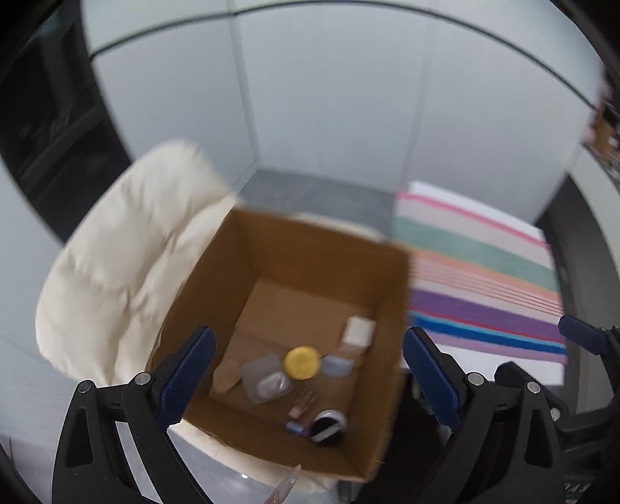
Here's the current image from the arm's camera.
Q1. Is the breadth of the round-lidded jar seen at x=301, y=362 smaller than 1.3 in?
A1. no

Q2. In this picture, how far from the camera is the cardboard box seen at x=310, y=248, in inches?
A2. Somewhere near 15 in.

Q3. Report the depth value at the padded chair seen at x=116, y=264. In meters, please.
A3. Around 0.32 m.

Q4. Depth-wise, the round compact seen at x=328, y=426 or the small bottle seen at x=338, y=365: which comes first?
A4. That's the round compact.

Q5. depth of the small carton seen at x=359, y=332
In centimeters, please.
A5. 40 cm, roughly.

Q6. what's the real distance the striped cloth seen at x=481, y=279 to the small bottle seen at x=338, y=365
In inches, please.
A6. I'd say 16 in.

